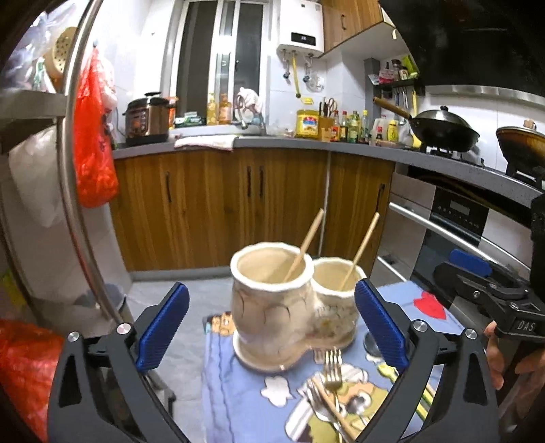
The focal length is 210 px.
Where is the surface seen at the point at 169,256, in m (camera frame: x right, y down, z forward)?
(-0.576, 0.176, 1.065)

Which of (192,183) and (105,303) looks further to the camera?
(192,183)

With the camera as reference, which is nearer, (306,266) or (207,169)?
(306,266)

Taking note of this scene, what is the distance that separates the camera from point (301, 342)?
22.4cm

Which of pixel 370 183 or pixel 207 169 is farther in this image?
pixel 207 169

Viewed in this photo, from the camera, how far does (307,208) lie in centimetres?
116.1

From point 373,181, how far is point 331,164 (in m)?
0.364

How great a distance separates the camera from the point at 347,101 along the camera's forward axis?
1.254 m

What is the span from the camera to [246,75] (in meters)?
1.406

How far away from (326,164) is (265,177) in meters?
0.345

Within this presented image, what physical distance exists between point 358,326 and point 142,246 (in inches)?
43.78

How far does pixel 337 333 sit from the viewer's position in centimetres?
23.4

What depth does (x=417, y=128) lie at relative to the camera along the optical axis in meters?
0.652

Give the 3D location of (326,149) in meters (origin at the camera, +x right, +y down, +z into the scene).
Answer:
(0.278, -0.396, 1.020)

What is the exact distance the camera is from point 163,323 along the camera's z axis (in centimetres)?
7.8

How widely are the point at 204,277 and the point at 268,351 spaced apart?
107.0cm

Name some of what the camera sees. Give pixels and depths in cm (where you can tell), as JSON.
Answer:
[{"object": "ceramic double-cup holder", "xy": [293, 307], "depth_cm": 18.9}, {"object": "gold fork", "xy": [332, 371], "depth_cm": 22.7}, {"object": "wooden chopstick", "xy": [305, 245]}, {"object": "blue cartoon-print cloth", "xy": [238, 392], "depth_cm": 19.6}]

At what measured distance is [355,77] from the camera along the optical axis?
119.3 cm
